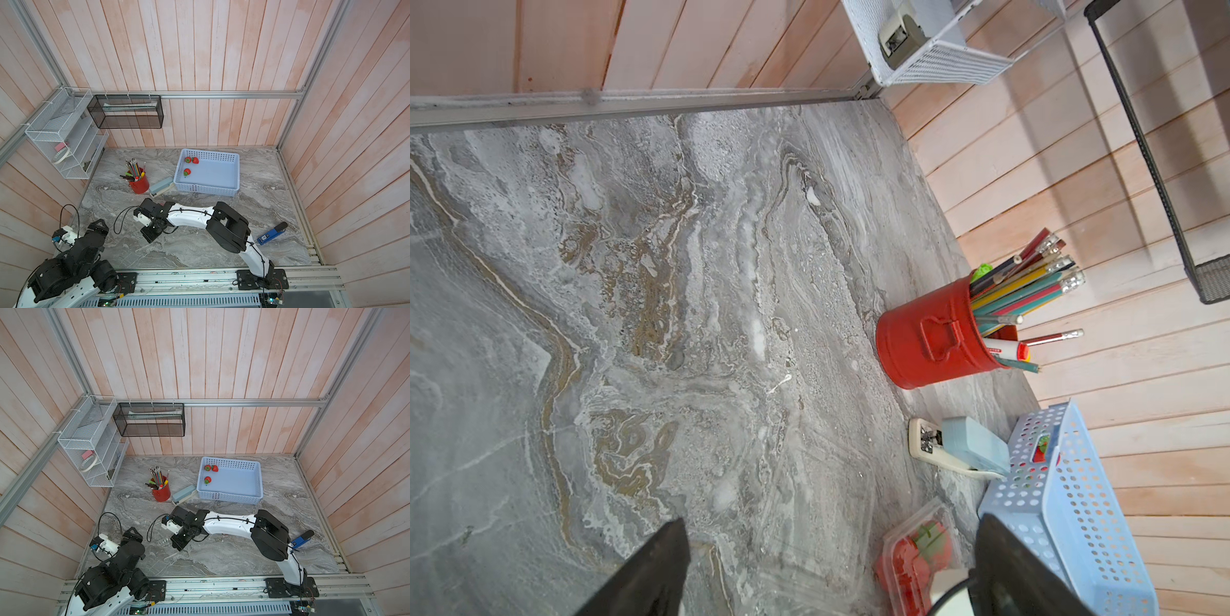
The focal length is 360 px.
Question: Relative to my gripper, is the packed container at (x=918, y=549) on the left or the right?
Answer: Right

Question: As viewed from the wrist camera, by how much is the packed container at (x=918, y=549) above or below the gripper's line? (in cm)
Answer: 20.6 cm down

Question: How much does the wrist need to advance for the fingertips to be even with the packed container at (x=918, y=549)? (in cm)
Answer: 13.0 cm

